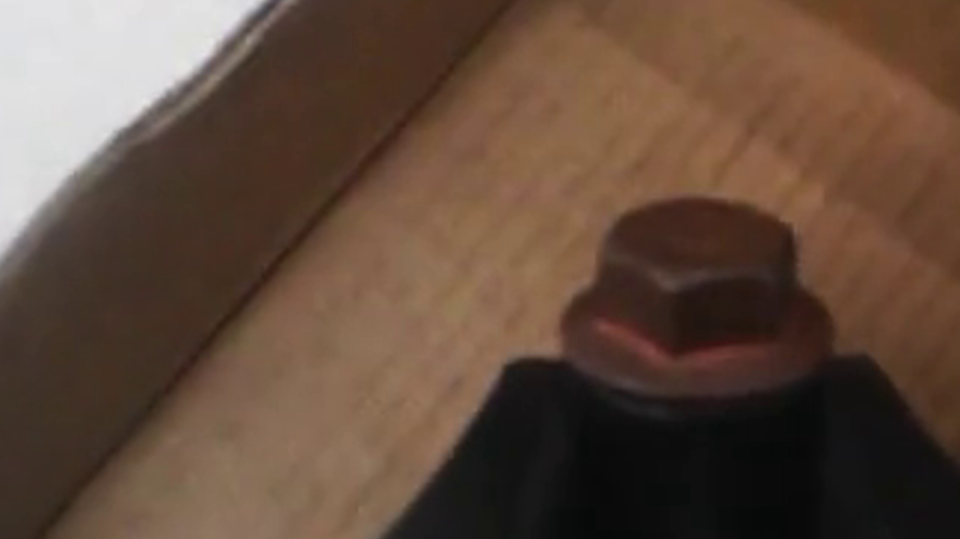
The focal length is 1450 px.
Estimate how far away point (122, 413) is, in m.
0.165
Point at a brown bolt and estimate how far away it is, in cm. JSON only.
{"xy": [694, 312], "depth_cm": 10.3}
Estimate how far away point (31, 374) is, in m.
0.148
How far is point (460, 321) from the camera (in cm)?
17.3
